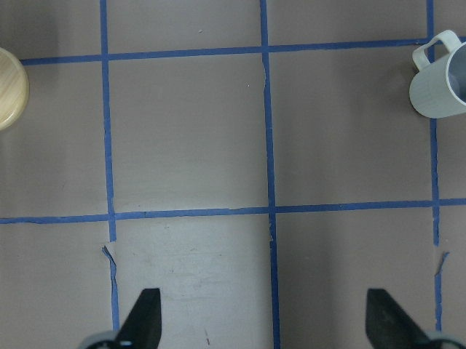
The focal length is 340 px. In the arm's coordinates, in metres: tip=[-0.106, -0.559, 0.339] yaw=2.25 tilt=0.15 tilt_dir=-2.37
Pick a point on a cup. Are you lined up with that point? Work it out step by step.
Cup: at (437, 89)
Where the gripper would land: (249, 223)
Error right in the image ≈ 0.237 m
Error up in the image ≈ 0.171 m
Image right, in the arm's axes = (cos(yaw), sin(yaw)) = (cos(2.25), sin(2.25)) = (-0.628, 0.778)
Image up, in the arm's axes = (-sin(yaw), cos(yaw)) = (-0.778, -0.628)
Move = error right * image right + error up * image up = 0.237 * (-0.628, 0.778) + 0.171 * (-0.778, -0.628) = (-0.282, 0.077) m
New position = tip + move = (-0.106, -0.559) + (-0.282, 0.077) = (-0.388, -0.482) m
Length of the move = sqrt((-0.282)^2 + 0.077^2) = 0.292 m
Lined up (within 0.02 m)? 0.292 >= 0.02, so no
